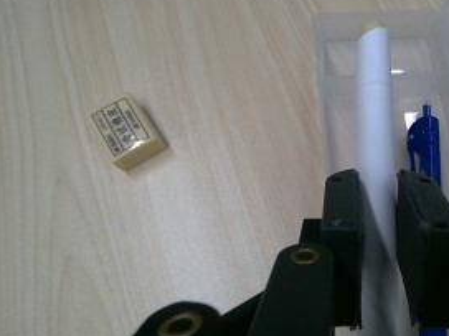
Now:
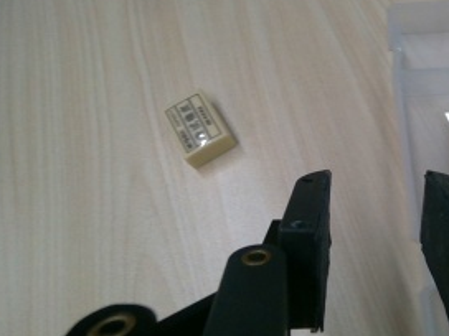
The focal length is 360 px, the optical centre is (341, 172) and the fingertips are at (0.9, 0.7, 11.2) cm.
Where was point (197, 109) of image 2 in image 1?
[125, 113]
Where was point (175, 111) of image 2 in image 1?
[102, 114]
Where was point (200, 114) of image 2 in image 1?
[128, 118]
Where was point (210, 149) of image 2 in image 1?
[139, 152]
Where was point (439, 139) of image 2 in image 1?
[360, 140]
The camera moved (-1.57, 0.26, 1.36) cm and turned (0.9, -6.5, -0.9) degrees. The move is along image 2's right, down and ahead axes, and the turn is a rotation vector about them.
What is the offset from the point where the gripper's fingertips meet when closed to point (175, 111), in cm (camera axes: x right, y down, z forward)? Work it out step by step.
Same point in image 1: (102, 114)
Lens distortion: small, but there's too little parallax to triangulate reliably
Depth: about 17.0 cm
Right of the camera = (x - centre x) * depth / focal length = (175 - 341) * 17.0 / 360 = -7.8 cm
Down from the camera = (y - centre y) * depth / focal length = (111 - 172) * 17.0 / 360 = -2.9 cm
Offset = (right, down, depth) - fingertips = (-7.8, -2.9, 17.0) - (0.9, 0.7, 11.2) = (-8.7, -3.6, 5.8) cm
Would the fingertips close on that exact spot? no
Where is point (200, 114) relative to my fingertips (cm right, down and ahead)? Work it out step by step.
Same point in image 1: (128, 118)
Lens distortion: small, but there's too little parallax to triangulate reliably
Depth: about 16.8 cm
Right of the camera = (x - centre x) * depth / focal length = (200 - 341) * 16.8 / 360 = -6.6 cm
Down from the camera = (y - centre y) * depth / focal length = (114 - 172) * 16.8 / 360 = -2.7 cm
Offset = (right, down, depth) - fingertips = (-6.6, -2.7, 16.8) - (0.9, 0.7, 11.2) = (-7.5, -3.4, 5.6) cm
Would the fingertips close on that exact spot? no
